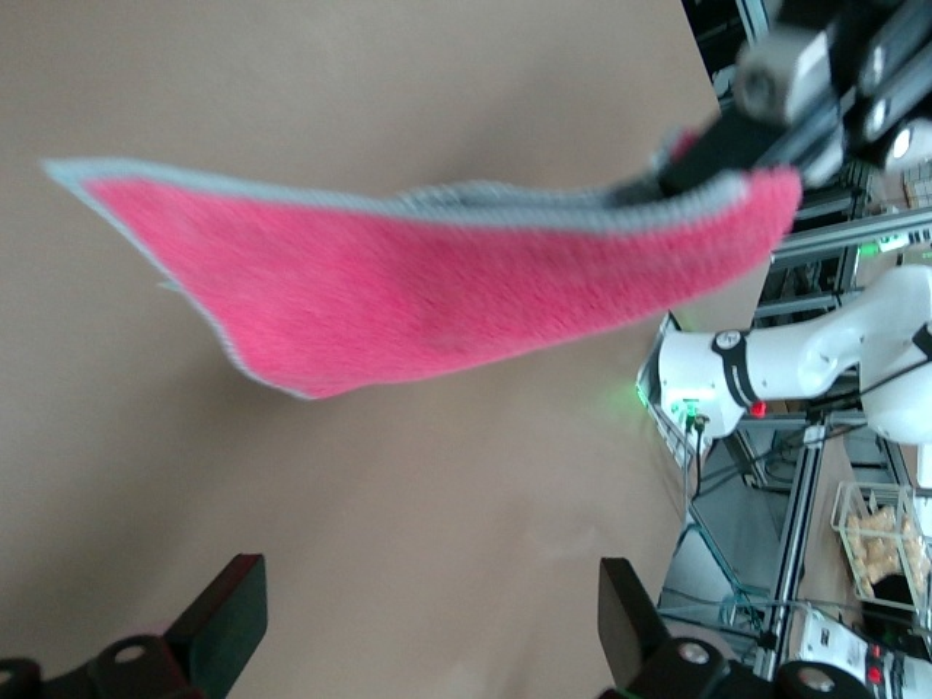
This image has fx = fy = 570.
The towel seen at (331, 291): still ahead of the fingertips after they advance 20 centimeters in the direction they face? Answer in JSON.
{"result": false}

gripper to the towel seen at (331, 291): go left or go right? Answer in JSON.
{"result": "left"}

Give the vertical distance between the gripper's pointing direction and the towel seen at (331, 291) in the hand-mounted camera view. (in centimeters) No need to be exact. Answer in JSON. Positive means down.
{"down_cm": -8}

